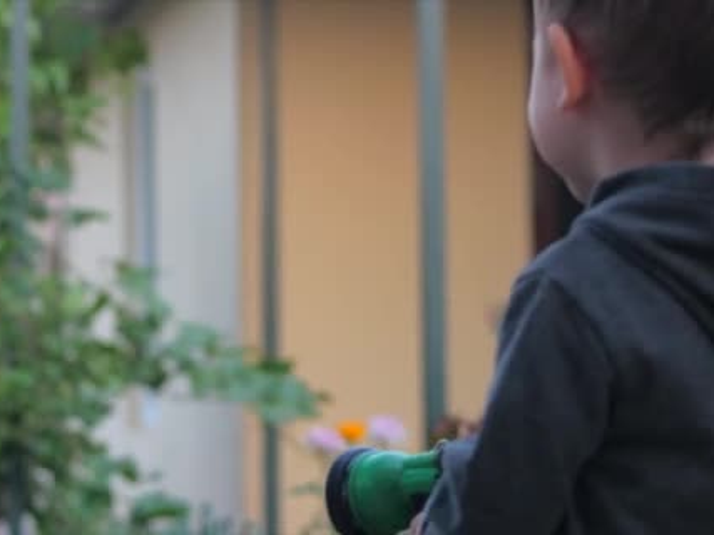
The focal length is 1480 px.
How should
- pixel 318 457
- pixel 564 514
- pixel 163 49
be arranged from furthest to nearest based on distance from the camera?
1. pixel 163 49
2. pixel 318 457
3. pixel 564 514

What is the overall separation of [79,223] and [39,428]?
2.10 feet

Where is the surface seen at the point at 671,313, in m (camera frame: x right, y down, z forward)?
(0.24, 0.04, 1.14)

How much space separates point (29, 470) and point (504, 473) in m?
2.96

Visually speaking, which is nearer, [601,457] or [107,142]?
[601,457]

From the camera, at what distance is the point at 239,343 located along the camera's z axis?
5.53 m

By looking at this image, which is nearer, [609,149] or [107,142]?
[609,149]

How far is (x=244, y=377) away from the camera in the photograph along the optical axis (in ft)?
13.1

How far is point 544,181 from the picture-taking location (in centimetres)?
556

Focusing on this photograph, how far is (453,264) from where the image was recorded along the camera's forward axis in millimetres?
5744

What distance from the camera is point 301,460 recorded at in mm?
5573

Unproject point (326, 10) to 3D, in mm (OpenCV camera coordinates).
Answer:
(-115, -980, 5660)

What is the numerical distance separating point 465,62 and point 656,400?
4.69 metres

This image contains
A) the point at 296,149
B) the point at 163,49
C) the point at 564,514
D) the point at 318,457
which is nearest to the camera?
the point at 564,514

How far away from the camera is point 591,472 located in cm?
112

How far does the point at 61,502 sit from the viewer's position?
3828mm

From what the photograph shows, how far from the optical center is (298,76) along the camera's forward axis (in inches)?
222

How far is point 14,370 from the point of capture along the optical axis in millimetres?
3769

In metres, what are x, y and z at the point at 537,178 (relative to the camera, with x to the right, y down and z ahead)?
(0.68, -0.34, 5.62)

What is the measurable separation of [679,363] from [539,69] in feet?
0.92

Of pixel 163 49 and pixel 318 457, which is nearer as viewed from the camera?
pixel 318 457

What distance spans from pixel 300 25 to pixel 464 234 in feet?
3.33

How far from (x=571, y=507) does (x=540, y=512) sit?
0.13 feet
